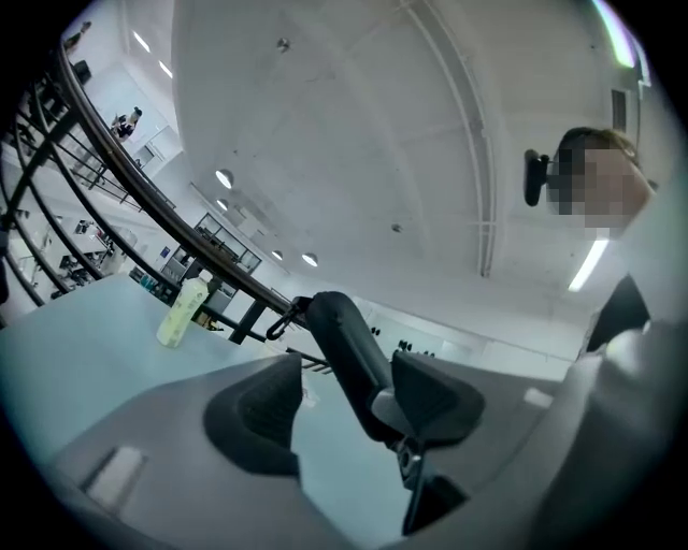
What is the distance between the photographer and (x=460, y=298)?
3029 millimetres

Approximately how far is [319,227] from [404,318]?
4131 millimetres

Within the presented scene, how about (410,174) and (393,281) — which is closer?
(410,174)

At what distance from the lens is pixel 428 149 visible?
1892 millimetres

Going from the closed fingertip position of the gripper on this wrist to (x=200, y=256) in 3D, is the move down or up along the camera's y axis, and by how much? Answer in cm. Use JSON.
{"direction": "up", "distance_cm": 12.7}

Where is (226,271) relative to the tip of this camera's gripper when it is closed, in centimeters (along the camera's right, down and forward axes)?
(-54.3, -6.6, 49.5)

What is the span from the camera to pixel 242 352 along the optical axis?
0.55 meters

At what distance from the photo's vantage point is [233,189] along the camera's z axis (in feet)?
17.96

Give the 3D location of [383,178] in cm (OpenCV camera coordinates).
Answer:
(63.6, -179.1, 274.1)

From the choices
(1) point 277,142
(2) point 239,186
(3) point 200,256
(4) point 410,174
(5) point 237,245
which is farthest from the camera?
(5) point 237,245

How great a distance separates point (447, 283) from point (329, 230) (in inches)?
144.69

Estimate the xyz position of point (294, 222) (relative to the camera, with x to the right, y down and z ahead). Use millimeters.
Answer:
(-2030, -1889, 5620)

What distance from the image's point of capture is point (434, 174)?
215.8 centimetres

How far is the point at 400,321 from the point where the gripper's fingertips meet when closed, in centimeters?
573.8

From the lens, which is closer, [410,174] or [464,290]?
[410,174]

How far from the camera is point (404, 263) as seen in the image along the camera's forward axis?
426.7 cm

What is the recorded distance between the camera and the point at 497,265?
8.224 feet

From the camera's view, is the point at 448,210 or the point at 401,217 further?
the point at 401,217

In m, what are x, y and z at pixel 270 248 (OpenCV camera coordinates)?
(-3.575, -1.156, 6.853)

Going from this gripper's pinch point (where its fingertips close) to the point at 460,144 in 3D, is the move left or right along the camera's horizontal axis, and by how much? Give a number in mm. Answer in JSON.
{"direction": "right", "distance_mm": 1484}

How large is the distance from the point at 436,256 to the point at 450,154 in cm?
233.3

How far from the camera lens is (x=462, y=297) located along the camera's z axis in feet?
9.86

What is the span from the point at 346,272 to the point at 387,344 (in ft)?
9.30

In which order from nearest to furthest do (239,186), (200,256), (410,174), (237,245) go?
(200,256)
(410,174)
(239,186)
(237,245)

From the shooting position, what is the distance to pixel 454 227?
2722 millimetres

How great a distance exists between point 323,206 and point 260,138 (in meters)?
2.43

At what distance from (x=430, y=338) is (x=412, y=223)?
3.51 m
